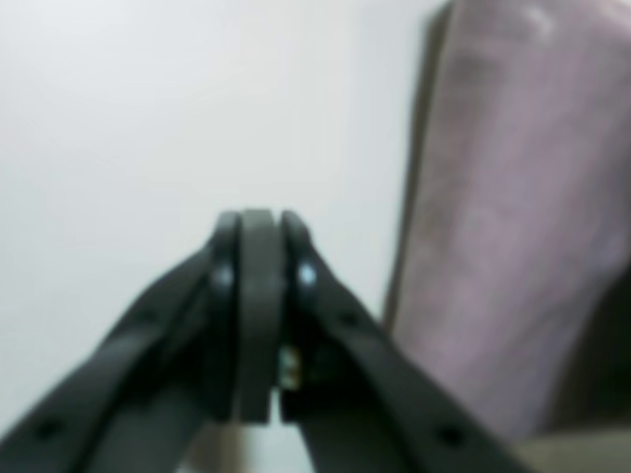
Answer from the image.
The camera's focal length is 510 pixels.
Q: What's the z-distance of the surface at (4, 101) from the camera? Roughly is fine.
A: 11 cm or so.
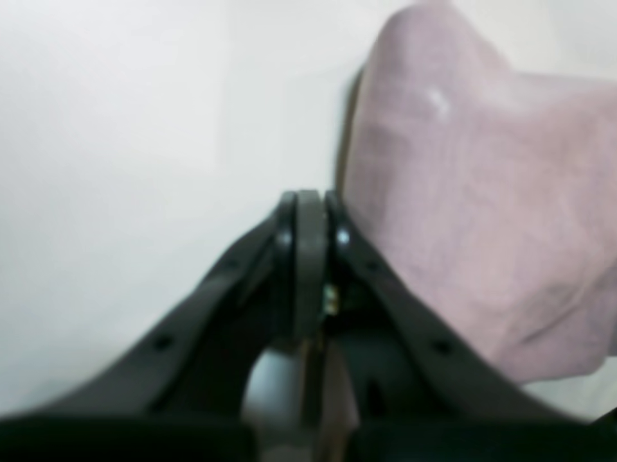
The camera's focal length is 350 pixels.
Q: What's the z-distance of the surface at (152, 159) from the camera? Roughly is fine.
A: 9 cm or so.
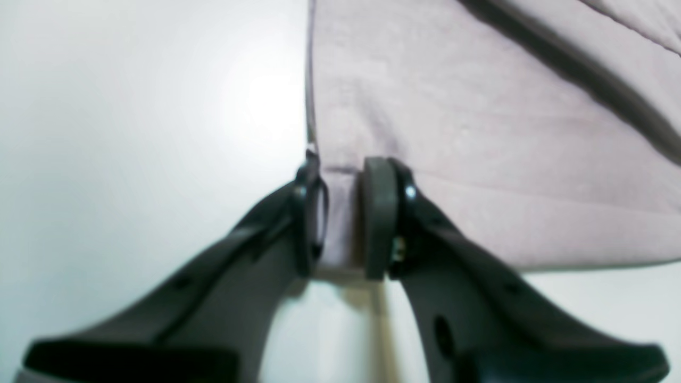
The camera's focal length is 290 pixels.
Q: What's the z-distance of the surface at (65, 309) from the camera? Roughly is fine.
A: 9 cm or so.
